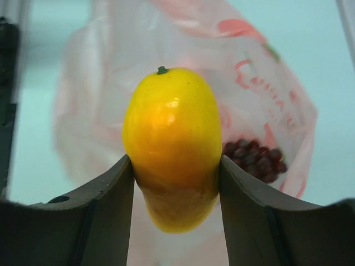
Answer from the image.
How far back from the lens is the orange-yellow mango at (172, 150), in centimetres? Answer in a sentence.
In camera coordinates, the orange-yellow mango at (172, 150) has a depth of 11.0 cm.

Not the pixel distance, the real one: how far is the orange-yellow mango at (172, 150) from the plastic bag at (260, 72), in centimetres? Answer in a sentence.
The orange-yellow mango at (172, 150) and the plastic bag at (260, 72) sit about 41.5 cm from each other.

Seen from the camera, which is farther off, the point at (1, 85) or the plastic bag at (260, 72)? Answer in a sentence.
Of the point at (1, 85) and the plastic bag at (260, 72), the one sitting further away is the plastic bag at (260, 72).

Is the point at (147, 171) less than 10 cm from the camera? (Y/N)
N.

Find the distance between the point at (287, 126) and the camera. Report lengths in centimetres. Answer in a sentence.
Looking through the camera, the point at (287, 126) is about 43.1 cm away.

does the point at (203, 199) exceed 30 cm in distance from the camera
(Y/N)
N.

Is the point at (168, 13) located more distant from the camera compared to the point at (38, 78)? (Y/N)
Y.

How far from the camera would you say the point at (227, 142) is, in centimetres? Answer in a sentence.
Seen from the camera, the point at (227, 142) lies at a depth of 40.5 cm.

